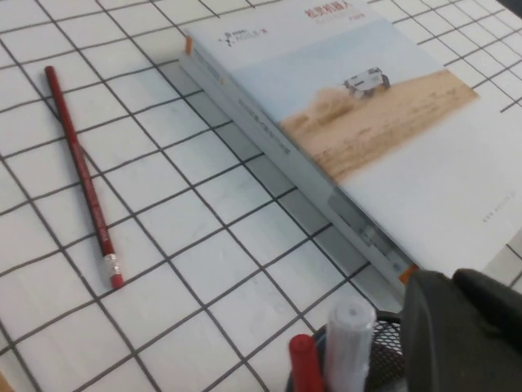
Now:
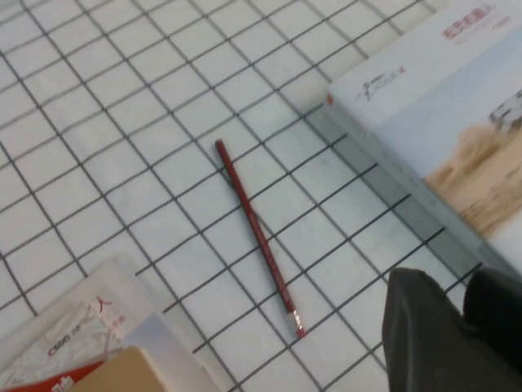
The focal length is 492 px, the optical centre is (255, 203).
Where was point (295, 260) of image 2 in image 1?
[124, 202]
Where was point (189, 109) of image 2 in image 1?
[20, 34]
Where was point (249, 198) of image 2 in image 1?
[76, 131]
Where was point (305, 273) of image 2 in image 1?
[134, 216]
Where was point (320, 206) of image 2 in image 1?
[163, 151]
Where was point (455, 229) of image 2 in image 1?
[309, 186]
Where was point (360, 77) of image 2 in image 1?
[222, 27]
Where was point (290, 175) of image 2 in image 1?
[133, 116]
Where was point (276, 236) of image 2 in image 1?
[103, 174]
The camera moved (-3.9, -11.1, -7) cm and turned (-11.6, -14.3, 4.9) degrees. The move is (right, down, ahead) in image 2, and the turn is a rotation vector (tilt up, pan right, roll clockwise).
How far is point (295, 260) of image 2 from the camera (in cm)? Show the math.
In image 1: (124, 202)
Lens distortion: small
Corrected for the turn = (124, 202) rotated by (11.6, 14.3, -4.9) degrees = (245, 108)
Parallax in y = 108 - 260 = -152 px
Pixels from centre = 108 - 203 = -95 px
Depth = (focal length * move down - pixels from centre * move ahead) / parallax = (492 * (-11.1) - (-95) * (-7)) / (-152) = (-5461.2 - 665) / (-152) = -6126.2 / (-152) = 40.3 cm
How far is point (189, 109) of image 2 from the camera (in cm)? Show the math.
In image 1: (20, 34)
Lens distortion: small
Corrected for the turn = (20, 34) rotated by (11.6, 14.3, -4.9) degrees = (127, -50)
Parallax in y = -50 - 109 = -159 px
Pixels from centre = -50 - 203 = -253 px
Depth = (focal length * move down - pixels from centre * move ahead) / parallax = (492 * (-11.1) - (-253) * (-7)) / (-159) = (-5461.2 - 1771) / (-159) = -7232.2 / (-159) = 45.5 cm
